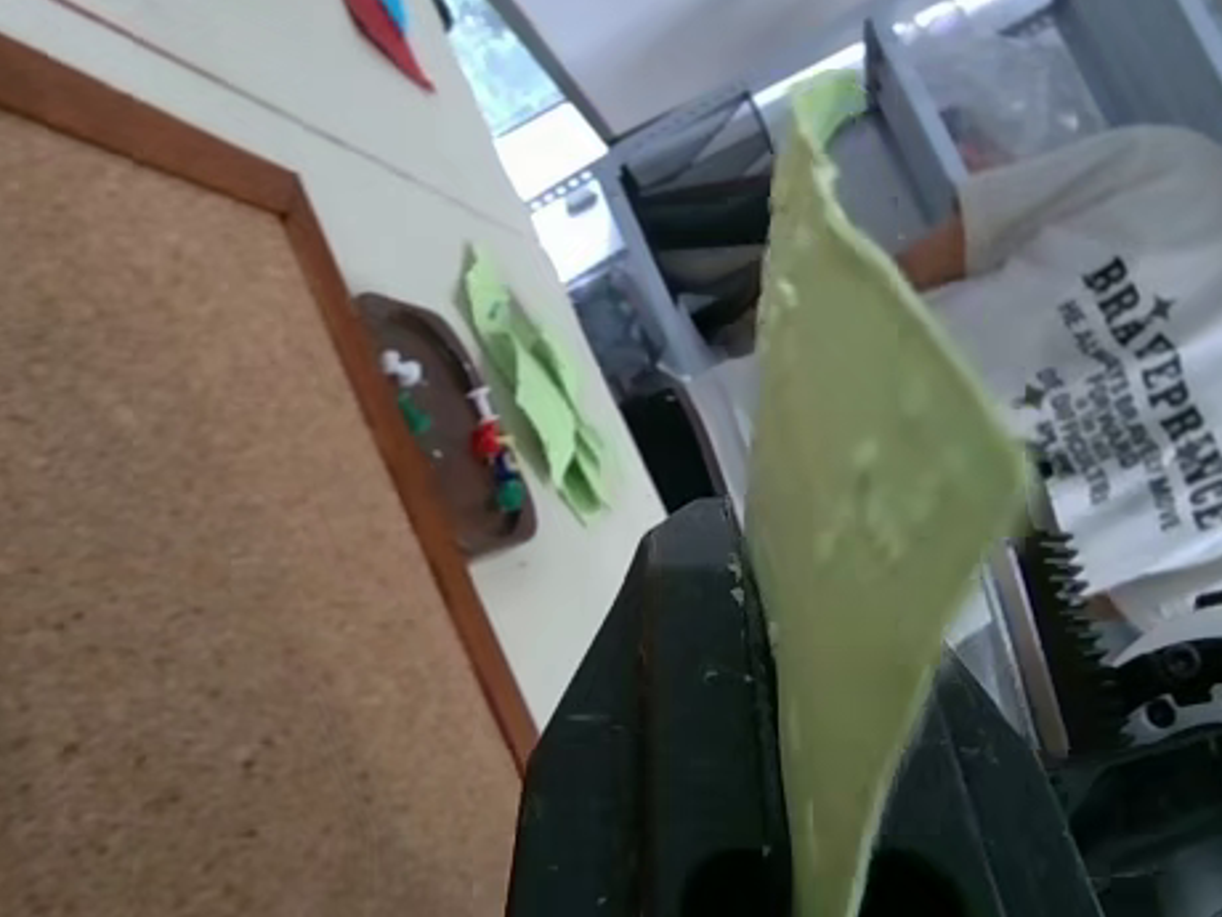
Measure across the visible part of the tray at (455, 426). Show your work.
Real span ≈ 8.9 cm
Opposite edges: (399, 300), (508, 546)
Span in pixels = √((508 − 399)² + (546 − 300)²) = 269 px
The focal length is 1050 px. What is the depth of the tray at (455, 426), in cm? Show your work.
Depth = focal length × real span ÷ span in pixels = 1050 × 8.9 ÷ 269 = 34.7 cm
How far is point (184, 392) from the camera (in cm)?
21.3
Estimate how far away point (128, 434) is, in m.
0.191
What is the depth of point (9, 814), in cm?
13.6
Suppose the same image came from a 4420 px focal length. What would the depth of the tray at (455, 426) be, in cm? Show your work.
Depth = focal length × real span ÷ span in pixels = 4420 × 8.9 ÷ 269 = 146.2 cm
